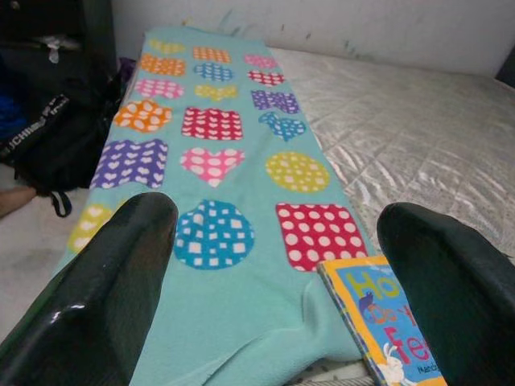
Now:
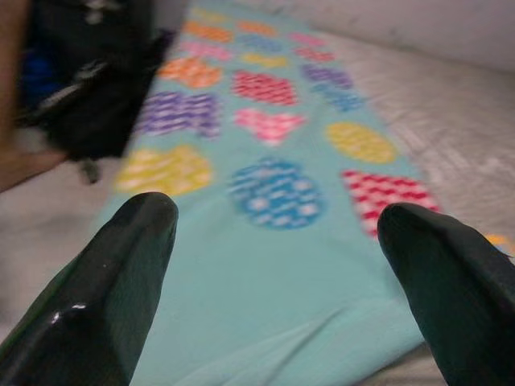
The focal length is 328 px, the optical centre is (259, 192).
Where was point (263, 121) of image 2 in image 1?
[207, 160]
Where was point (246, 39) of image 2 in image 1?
[200, 69]
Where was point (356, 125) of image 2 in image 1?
[296, 153]
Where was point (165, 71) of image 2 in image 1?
[119, 118]
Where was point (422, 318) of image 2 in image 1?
on the gripper
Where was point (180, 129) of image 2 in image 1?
[128, 180]
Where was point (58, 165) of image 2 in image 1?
[30, 200]
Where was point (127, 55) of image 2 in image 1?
[88, 91]
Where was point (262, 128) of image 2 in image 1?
[206, 168]
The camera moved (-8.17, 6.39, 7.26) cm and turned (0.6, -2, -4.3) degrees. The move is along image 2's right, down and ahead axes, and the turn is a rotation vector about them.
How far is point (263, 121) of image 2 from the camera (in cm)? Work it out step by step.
In image 1: (207, 160)
Lens distortion: small
Without the rotation = (207, 160) rotated by (-0.6, 2, 4.3) degrees = (221, 160)
Parallax in x = 221 - 263 = -42 px
Pixels from centre = 221 - 259 = -38 px
Depth = (focal length × move right - pixels from centre × move ahead) / parallax = (328 × (-8.17) - (-38) × 7.26) / (-42) = (-2679.76 - (-275.88)) / (-42) = -2403.88 / (-42) = 57.2 cm
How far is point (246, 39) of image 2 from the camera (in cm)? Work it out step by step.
In image 1: (200, 69)
Lens distortion: small
Without the rotation = (200, 69) rotated by (-0.6, 2, 4.3) degrees = (221, 70)
Parallax in y = 70 - 39 = 31 px
Pixels from centre = 70 - 192 = -122 px
Depth = (focal length × move down - pixels from centre × move ahead) / parallax = (328 × 6.39 - (-122) × 7.26) / 31 = (2095.92 - (-885.72)) / 31 = 2981.64 / 31 = 96.2 cm
